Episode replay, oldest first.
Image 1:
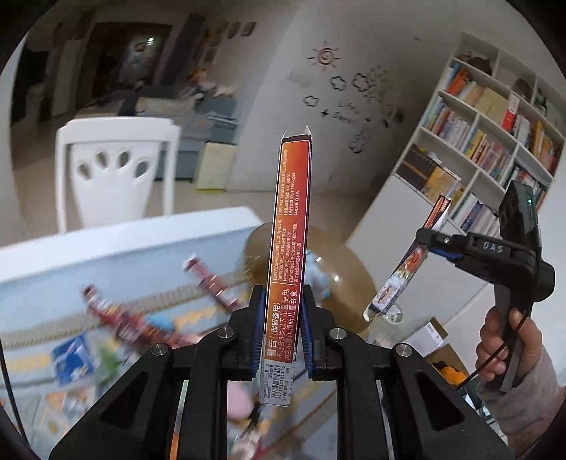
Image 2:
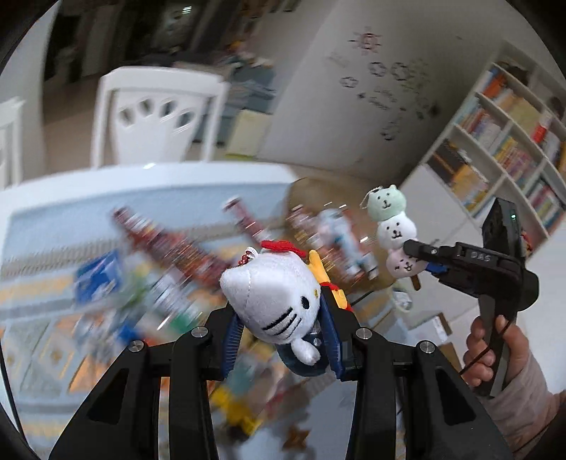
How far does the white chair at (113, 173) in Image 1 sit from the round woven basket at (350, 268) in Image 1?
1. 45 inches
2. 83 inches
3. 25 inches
3
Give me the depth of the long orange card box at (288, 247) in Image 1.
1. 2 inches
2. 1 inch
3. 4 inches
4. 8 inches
3
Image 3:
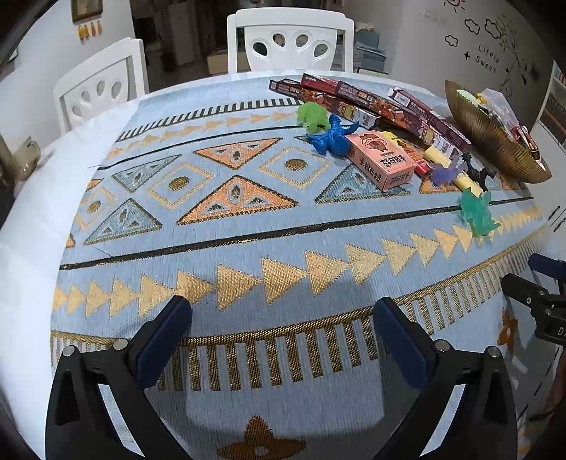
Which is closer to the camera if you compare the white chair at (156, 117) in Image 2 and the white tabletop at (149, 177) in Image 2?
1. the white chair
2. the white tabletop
2
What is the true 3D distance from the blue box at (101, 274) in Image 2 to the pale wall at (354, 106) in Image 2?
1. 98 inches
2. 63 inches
1
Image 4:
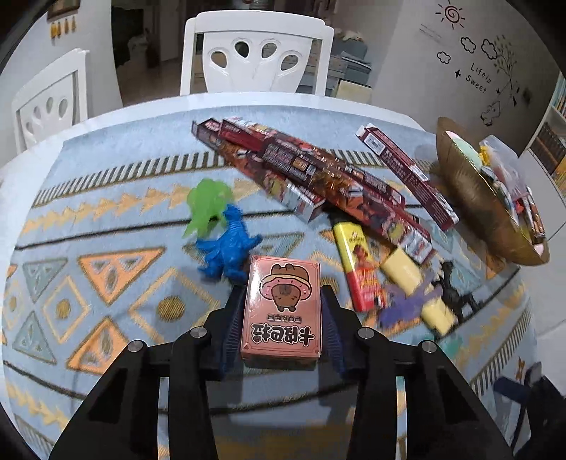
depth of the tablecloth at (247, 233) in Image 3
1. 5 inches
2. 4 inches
1
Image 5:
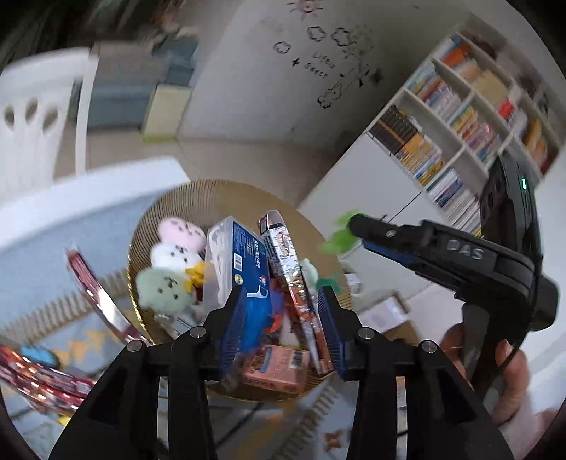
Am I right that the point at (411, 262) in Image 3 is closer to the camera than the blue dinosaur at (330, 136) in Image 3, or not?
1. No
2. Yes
2
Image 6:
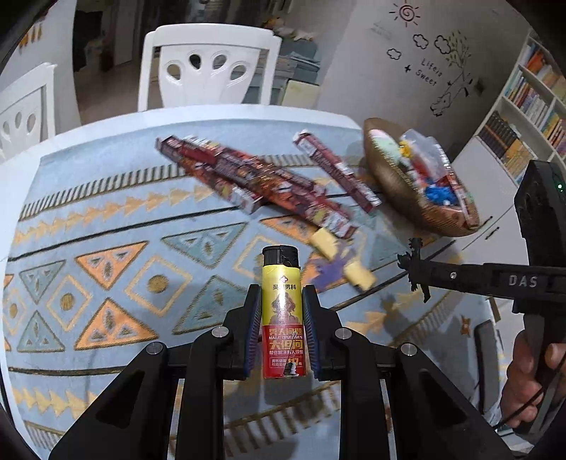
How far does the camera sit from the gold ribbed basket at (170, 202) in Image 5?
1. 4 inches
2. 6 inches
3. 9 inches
3
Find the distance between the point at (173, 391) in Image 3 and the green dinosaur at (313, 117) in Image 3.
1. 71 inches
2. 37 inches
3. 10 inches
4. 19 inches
3
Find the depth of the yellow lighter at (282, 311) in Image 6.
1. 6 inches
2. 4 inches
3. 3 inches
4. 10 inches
2
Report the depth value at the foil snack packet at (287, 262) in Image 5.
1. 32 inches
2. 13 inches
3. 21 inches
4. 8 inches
4
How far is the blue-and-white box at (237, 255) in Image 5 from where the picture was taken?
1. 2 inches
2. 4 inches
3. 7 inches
3
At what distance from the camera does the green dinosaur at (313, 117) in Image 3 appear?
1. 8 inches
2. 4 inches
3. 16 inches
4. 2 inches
1
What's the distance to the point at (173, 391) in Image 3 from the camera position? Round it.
3 inches
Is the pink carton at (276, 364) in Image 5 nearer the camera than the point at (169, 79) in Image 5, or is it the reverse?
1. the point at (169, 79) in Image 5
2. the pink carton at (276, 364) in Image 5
2
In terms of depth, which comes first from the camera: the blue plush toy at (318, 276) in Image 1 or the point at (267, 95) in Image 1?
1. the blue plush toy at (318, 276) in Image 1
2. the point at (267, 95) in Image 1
1
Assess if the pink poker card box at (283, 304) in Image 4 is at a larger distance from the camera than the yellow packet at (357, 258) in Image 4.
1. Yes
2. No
2
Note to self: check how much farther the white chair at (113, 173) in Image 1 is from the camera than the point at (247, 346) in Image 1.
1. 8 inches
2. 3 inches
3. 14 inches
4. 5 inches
3
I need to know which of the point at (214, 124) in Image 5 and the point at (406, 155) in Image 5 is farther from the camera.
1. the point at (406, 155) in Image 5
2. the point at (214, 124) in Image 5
2
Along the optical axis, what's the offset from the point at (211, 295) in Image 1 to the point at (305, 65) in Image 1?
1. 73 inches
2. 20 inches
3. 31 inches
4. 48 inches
4
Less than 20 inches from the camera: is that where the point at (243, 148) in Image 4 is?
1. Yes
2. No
1
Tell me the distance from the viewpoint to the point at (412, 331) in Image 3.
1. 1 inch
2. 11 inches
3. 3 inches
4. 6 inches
3
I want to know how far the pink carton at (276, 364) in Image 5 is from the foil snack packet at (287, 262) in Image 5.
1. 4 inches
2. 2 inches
1
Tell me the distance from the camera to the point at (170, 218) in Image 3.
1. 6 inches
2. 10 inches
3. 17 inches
1
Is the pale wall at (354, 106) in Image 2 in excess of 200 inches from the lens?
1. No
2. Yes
1
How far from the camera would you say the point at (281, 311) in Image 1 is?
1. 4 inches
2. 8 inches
1
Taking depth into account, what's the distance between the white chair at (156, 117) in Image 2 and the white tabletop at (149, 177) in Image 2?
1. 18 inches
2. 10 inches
2
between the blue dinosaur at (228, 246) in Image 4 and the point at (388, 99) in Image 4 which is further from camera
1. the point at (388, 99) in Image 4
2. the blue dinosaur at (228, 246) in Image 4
1
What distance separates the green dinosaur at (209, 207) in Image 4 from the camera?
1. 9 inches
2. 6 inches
2
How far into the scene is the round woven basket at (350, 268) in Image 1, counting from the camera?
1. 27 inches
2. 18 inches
2
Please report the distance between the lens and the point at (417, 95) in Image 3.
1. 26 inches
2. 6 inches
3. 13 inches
3
